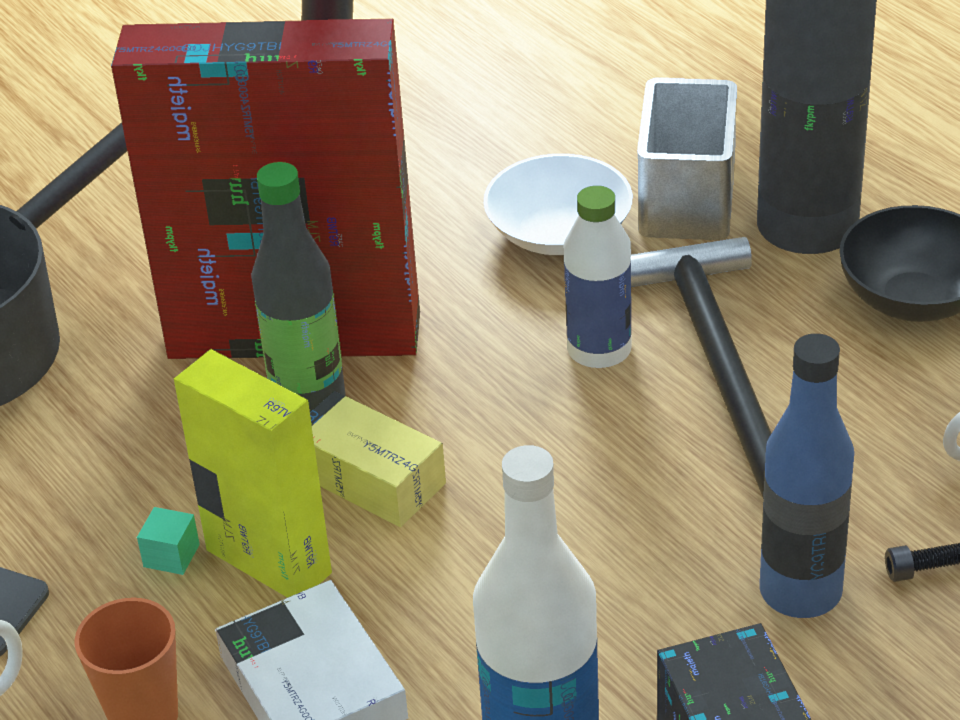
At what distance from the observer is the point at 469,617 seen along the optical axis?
160.6 cm

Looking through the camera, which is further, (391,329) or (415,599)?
(391,329)

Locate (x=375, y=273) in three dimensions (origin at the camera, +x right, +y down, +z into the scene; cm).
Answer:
(-8.3, -6.9, 176.5)

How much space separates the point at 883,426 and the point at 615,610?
11.15 inches

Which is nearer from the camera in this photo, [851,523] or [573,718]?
[573,718]

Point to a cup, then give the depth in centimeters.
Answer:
(126, 647), 154.0 centimeters

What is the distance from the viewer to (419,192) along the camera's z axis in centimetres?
198.7

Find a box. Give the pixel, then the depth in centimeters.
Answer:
(310, 662), 154.0 centimeters

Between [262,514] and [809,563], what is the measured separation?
0.387 m

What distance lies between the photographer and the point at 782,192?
1.863m

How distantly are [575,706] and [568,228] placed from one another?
2.083 feet

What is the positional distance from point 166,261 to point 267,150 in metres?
0.142

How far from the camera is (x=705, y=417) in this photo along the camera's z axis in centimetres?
175.0

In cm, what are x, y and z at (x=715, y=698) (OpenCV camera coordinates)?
(14.0, 20.1, 132.2)

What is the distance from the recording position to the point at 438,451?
5.511 ft

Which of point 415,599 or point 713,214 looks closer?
point 415,599

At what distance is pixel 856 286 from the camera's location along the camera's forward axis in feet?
5.904

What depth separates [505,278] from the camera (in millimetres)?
1891

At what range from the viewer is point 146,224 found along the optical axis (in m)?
1.740
